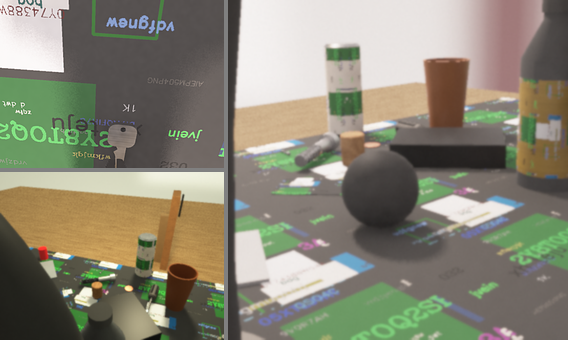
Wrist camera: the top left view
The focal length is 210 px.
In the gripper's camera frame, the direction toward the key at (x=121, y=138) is up.
